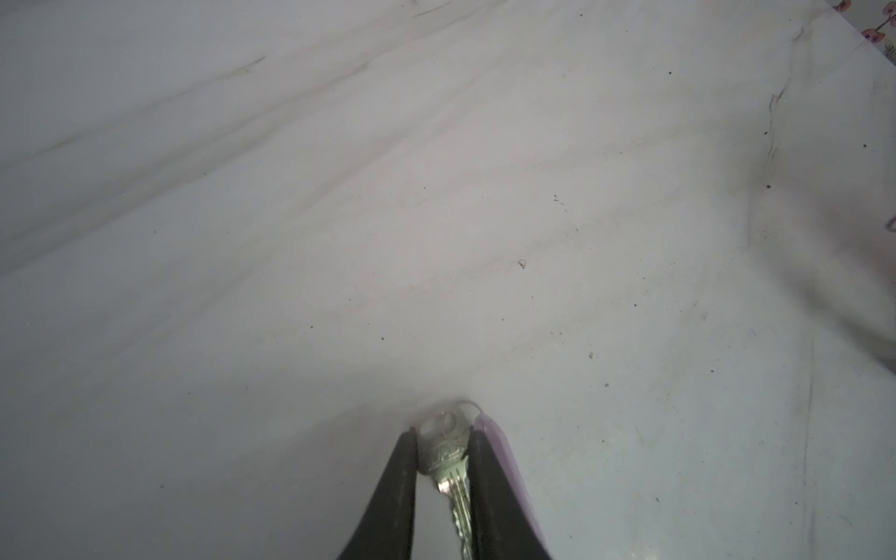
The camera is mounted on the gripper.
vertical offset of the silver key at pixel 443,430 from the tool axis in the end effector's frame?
down 0.8 in
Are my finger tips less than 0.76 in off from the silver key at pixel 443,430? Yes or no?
no
